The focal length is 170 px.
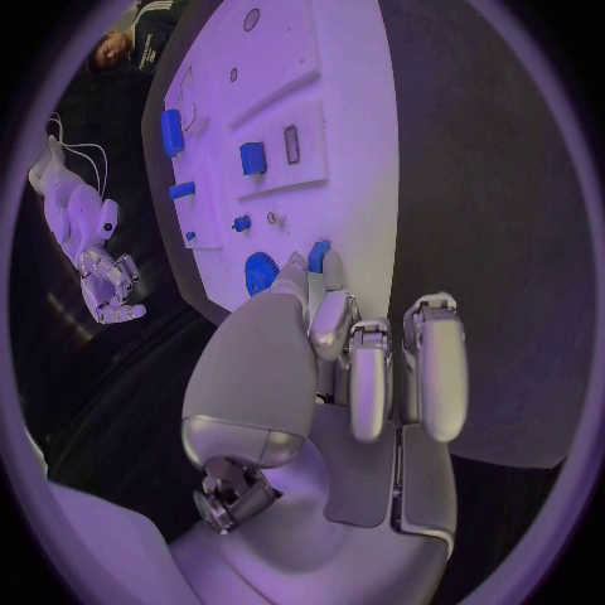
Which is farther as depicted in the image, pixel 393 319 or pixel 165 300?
pixel 165 300

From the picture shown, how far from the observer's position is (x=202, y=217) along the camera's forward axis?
227 millimetres

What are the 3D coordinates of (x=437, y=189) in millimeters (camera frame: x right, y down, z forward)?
(85, -59, 82)

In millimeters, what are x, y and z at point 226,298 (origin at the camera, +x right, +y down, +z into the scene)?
(-153, -8, 307)

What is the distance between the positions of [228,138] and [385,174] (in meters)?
0.171

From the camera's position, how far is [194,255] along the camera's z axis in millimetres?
328

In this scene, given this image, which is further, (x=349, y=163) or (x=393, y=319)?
(x=393, y=319)

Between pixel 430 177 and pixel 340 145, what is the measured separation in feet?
0.211

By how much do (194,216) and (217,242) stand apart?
66mm

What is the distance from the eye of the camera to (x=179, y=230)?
0.341 metres

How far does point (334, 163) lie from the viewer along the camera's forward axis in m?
0.111

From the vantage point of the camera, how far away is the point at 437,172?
0.077m

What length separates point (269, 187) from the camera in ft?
0.474

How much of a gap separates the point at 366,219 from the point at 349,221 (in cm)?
1.3

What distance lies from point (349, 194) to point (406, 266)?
6.1 cm

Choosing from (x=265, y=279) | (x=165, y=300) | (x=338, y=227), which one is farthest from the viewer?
(x=165, y=300)

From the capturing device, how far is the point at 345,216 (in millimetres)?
126

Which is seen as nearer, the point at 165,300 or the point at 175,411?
the point at 175,411

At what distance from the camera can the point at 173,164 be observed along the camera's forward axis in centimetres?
24.0

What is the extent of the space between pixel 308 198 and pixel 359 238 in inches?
2.05

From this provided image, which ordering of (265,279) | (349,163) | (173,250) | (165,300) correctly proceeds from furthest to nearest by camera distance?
(165,300), (173,250), (265,279), (349,163)

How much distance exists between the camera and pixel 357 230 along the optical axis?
126 millimetres

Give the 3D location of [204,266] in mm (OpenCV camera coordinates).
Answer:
(-210, -61, 315)
